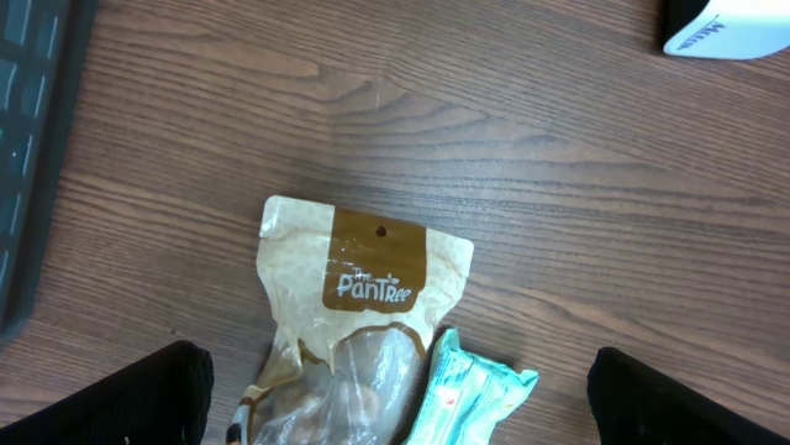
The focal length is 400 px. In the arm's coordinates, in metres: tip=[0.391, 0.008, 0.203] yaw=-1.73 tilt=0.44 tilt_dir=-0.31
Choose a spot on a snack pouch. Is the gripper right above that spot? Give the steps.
Snack pouch: pixel (363, 272)
Spot straight below the gripper: (376, 272)
Gap right in the picture ≈ -0.008 m
Gap up in the picture ≈ 0.000 m
Picture right, in the arm's axes = (cos(yaw), sin(yaw)) = (cos(-1.73), sin(-1.73)) = (-0.159, -0.987)
Picture up, in the arm's axes = (-sin(yaw), cos(yaw)) = (0.987, -0.159)
Move = gap right × picture right + gap up × picture up = -0.008 × (-0.159, -0.987) + 0.000 × (0.987, -0.159) = (0.001, 0.008) m
New position = tip + move = (0.391, 0.008) + (0.001, 0.008) = (0.392, 0.016) m
Distance to move = √(0.001² + 0.008²) = 0.008 m
Lined up (within 0.02 m)? 0.008 < 0.02, so yes
